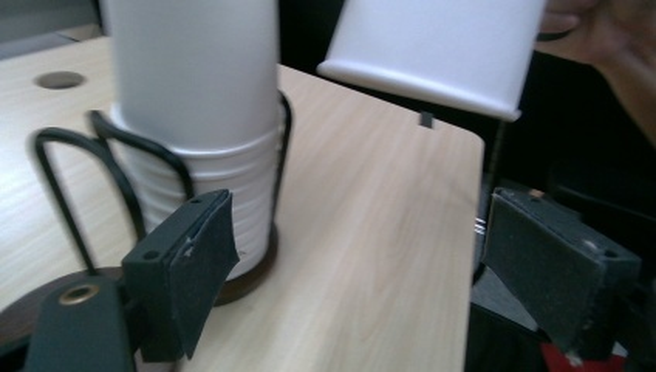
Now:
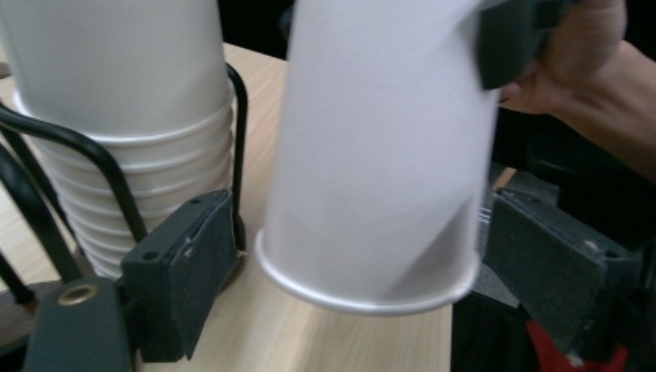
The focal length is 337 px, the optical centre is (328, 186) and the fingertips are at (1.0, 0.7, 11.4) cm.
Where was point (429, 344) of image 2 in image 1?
[443, 353]
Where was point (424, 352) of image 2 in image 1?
[439, 359]
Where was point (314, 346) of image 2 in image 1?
[337, 344]
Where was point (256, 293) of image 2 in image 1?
[286, 292]
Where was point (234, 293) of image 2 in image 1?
[267, 290]
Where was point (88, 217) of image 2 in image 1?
[158, 215]
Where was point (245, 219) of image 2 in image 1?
[283, 226]
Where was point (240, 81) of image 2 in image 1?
[287, 105]
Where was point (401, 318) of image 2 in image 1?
[418, 326]
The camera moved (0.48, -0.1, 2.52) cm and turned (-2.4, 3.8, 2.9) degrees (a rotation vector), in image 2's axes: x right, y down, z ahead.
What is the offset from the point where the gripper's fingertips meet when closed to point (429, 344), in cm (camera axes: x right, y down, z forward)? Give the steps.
In image 1: (443, 353)
Lens distortion: small
With the camera's turn undone = (443, 353) rotated by (2.4, -3.8, -2.9) degrees = (424, 327)
Disparity in y = 327 - 344 = -17 px
Pixels from centre = 327 - 186 = 141 px
Depth = (focal length * move down - pixels from centre * move ahead) / disparity = (337 * (-0.1) - 141 * 2.52) / (-17) = (-33.7 - 355.32) / (-17) = -389.02 / (-17) = 22.9 cm
Right of the camera ~ 6.9 cm
Down from the camera ~ 10.9 cm
From the fingertips = (right, down, depth) - fingertips = (6.9, 10.9, 22.9) - (1.0, 0.7, 11.4) = (5.9, 10.2, 11.5) cm
Between the fingers? no
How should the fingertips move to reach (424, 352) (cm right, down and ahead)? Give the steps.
In image 1: (439, 359)
Lens distortion: small
With the camera's turn undone = (439, 359) rotated by (2.4, -3.8, -2.9) degrees = (421, 333)
Disparity in y = 333 - 352 = -19 px
Pixels from centre = 333 - 186 = 147 px
Depth = (focal length * move down - pixels from centre * move ahead) / disparity = (337 * (-0.1) - 147 * 2.52) / (-19) = (-33.7 - 370.44) / (-19) = -404.14 / (-19) = 21.3 cm
Right of the camera = (x - centre x) * depth / focal length = (424 - 328) * 21.3 / 337 = 6.1 cm
Down from the camera = (y - centre y) * depth / focal length = (352 - 186) * 21.3 / 337 = 10.5 cm
From the fingertips = (right, down, depth) - fingertips = (6.1, 10.5, 21.3) - (1.0, 0.7, 11.4) = (5.1, 9.8, 9.9) cm
Between the fingers? no
